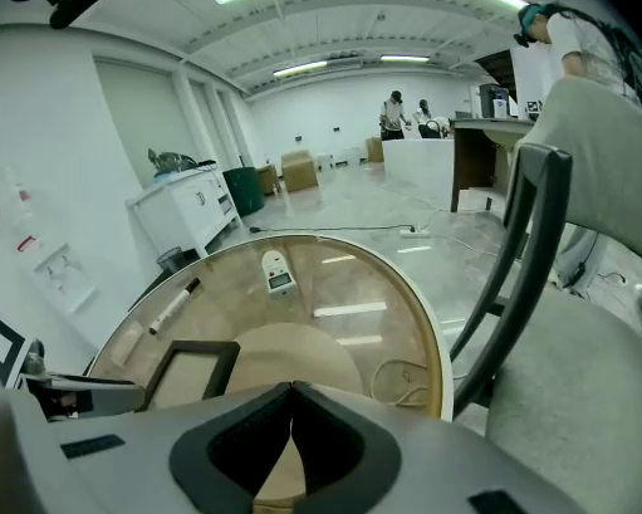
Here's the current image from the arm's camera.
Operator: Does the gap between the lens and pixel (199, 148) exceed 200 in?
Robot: No
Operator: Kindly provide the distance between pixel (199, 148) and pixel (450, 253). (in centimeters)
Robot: approx 343.1 cm
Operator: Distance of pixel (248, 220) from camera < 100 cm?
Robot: No
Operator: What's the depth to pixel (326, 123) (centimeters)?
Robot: Its depth is about 497.2 cm.
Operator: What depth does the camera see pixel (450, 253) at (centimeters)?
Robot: Depth: 105.8 cm.
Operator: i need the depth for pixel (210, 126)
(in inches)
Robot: Close to 115.2 in.
